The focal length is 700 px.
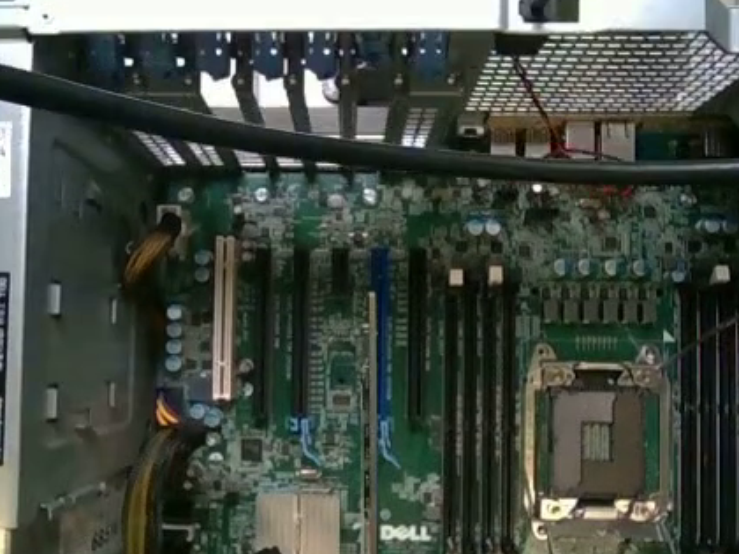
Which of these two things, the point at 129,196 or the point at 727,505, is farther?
the point at 727,505

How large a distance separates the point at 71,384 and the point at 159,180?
14.8 cm

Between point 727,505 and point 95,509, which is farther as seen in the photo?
point 727,505

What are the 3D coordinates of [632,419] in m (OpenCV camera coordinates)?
(0.138, 0.076, 0.369)

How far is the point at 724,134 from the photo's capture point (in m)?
0.37

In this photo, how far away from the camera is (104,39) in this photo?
0.822ft

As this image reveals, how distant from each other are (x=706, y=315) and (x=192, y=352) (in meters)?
0.27

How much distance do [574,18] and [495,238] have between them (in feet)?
0.51

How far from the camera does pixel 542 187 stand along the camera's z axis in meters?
0.38

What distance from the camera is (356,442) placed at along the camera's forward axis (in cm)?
36.4

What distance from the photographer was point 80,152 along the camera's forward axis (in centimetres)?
27.3

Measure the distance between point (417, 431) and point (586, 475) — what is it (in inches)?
3.59

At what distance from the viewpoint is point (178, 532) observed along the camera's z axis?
0.34 m

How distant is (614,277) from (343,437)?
168mm

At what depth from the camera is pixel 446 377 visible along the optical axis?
368 millimetres

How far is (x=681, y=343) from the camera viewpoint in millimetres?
375

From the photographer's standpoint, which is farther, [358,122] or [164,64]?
[358,122]

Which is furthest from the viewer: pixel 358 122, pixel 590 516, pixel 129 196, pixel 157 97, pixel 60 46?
pixel 590 516

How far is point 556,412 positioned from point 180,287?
8.34 inches

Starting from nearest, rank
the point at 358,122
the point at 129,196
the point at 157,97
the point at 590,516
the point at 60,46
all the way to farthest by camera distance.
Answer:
1. the point at 60,46
2. the point at 157,97
3. the point at 358,122
4. the point at 129,196
5. the point at 590,516

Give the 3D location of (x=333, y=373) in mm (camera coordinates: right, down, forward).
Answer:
(-20, 52, 368)

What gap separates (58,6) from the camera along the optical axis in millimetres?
230

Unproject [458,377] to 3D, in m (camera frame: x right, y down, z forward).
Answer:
(0.047, 0.054, 0.369)
